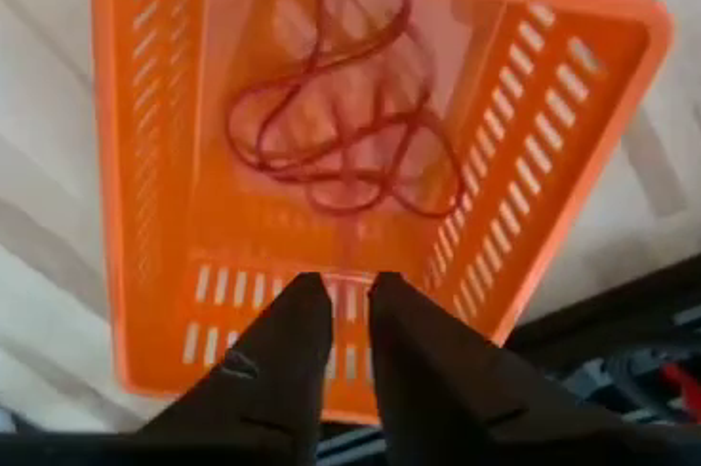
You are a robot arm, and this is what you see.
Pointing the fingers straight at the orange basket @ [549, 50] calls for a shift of 5.1 centimetres right and 3.6 centimetres up.
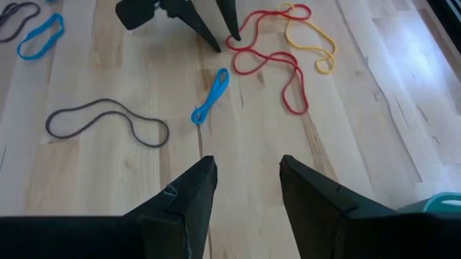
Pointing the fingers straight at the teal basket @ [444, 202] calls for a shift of 17.6 centimetres right and 7.6 centimetres down.
